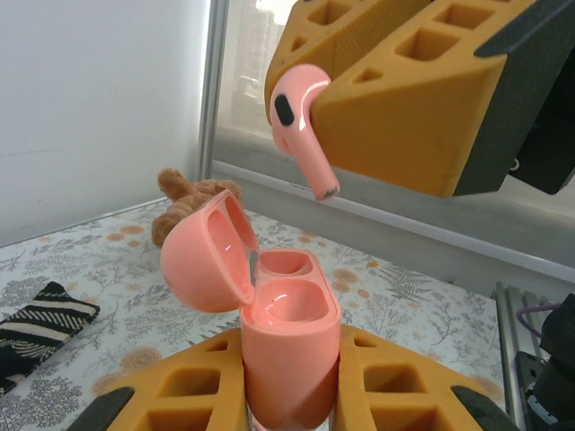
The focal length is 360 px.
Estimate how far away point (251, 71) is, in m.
0.88
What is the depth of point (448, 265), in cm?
77.9
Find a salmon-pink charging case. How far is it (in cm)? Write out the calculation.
Location: (290, 313)
Edge pixels: (201, 209), (332, 407)
Span in pixels = √((332 - 201)² + (407 - 209)²) = 237 px
Physical span ≈ 5.0 cm
Distance = focal length × physical span / span in pixels = 360 × 5.0 / 237 = 7.6 cm
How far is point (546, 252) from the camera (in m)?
0.69
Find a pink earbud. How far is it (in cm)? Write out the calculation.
Location: (304, 81)
Edge pixels: (297, 66), (307, 181)
Span in pixels = √((307 - 297)² + (181 - 66)²) = 115 px
Physical span ≈ 2.7 cm
Distance = focal length × physical span / span in pixels = 360 × 2.7 / 115 = 8.5 cm
